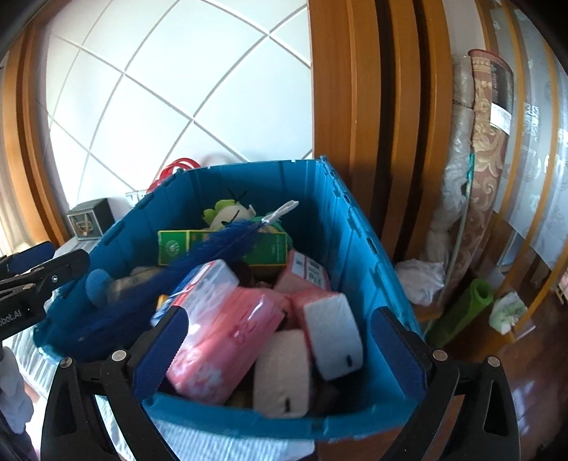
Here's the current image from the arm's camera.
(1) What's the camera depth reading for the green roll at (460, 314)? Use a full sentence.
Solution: The distance between the lens and the green roll at (460, 314) is 74.2 cm.
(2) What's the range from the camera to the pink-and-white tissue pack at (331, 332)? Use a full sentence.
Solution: By my estimate, the pink-and-white tissue pack at (331, 332) is 18.0 cm from the camera.
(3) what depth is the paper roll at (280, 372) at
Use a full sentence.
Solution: In camera coordinates, the paper roll at (280, 372) has a depth of 16.2 cm.
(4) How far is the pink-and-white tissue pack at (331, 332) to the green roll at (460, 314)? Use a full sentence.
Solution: In the real scene, the pink-and-white tissue pack at (331, 332) and the green roll at (460, 314) are separated by 101.8 cm, point to point.
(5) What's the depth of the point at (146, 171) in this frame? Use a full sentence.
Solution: The z-distance from the camera to the point at (146, 171) is 75.4 cm.
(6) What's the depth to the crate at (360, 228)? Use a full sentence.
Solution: The distance from the camera to the crate at (360, 228) is 24.3 cm.
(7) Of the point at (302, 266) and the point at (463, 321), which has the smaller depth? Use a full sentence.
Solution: Weighing the point at (302, 266) against the point at (463, 321) for camera distance, the nearer is the point at (302, 266).
